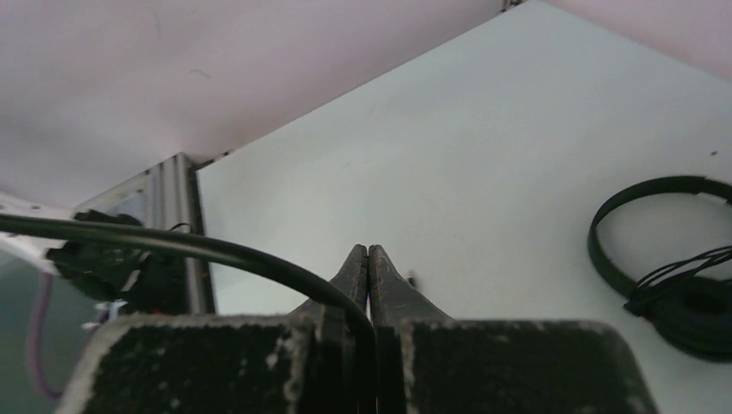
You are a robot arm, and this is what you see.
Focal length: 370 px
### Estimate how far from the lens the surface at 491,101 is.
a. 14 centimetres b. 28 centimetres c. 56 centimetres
c

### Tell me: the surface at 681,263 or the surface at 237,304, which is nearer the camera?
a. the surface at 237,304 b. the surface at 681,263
b

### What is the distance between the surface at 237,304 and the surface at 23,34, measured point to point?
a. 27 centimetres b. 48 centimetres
b

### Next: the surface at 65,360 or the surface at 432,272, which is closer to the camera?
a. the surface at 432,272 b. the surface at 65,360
a

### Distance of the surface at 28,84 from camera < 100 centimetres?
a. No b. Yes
b

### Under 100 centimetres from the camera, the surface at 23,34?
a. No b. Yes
b

